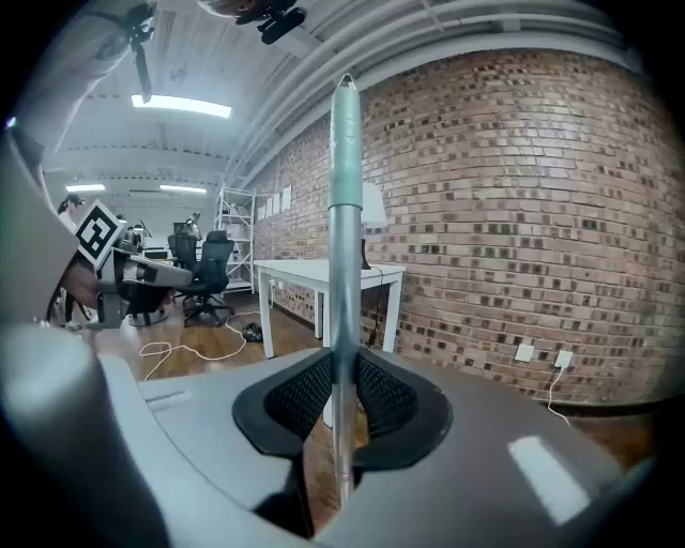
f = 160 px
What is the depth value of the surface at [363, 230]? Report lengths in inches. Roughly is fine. About 45 in from the camera.
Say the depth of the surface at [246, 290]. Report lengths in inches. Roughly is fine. Roughly 110 in from the viewpoint.
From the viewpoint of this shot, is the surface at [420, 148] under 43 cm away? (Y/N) N
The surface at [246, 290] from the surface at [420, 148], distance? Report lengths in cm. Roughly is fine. About 328 cm apart.
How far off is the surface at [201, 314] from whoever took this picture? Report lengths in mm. Close to 1643 mm.
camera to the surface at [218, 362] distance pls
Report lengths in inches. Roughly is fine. Around 37 in.
